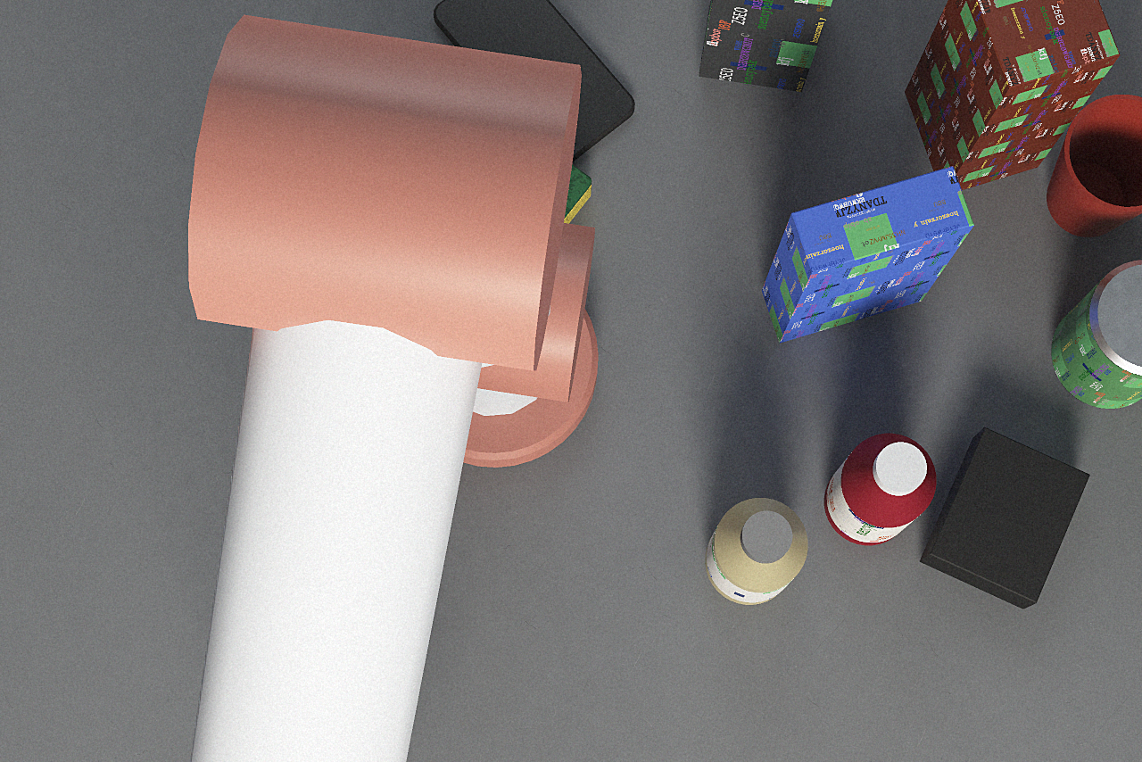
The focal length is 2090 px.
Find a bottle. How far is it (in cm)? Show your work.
Pixel: (880, 489)
Opposite edges: (847, 458), (911, 521)
Span in the image = √((911 − 847)² + (521 − 458)²) = 90 px
True span ≈ 5.4 cm
Depth = focal length × true span / span in the image = 2090 × 5.4 / 90 = 125.4 cm
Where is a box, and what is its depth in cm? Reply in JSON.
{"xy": [864, 253], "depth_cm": 121.1}
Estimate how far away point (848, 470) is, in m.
1.267
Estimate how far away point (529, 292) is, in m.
0.650
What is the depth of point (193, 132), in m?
1.414
